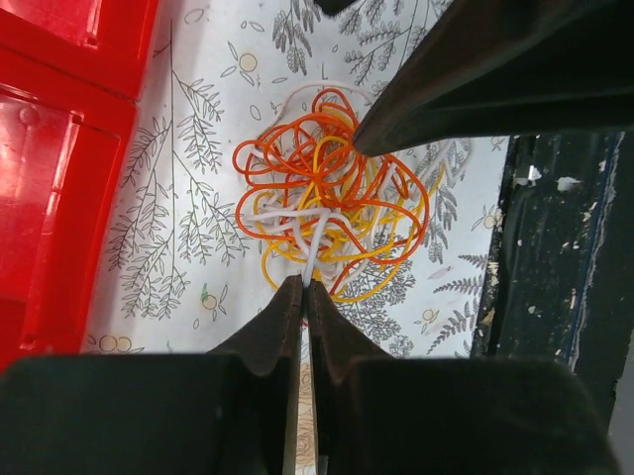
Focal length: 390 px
what depth is pixel (532, 369) at
(in mm) No need to be exact. Answer in JSON. -> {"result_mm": 33}
Tell which is farther away: pixel (378, 205) or pixel (309, 280). Answer in JSON. -> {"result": "pixel (378, 205)"}
Assess if pixel (487, 347) is at a larger distance from the camera than pixel (305, 28). Answer in JSON. -> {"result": true}
Is pixel (345, 346) nearer to the point the photo was taken from than pixel (437, 182)? Answer in JSON. -> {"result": true}
I'm wondering how far pixel (378, 205) is from pixel (487, 347). (in mm) No need to be exact. Answer in JSON. -> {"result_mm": 150}
Could you tell me how far apart pixel (309, 280) and pixel (532, 369) really are? (in mm) No need to be exact. Answer in JSON. -> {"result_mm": 113}
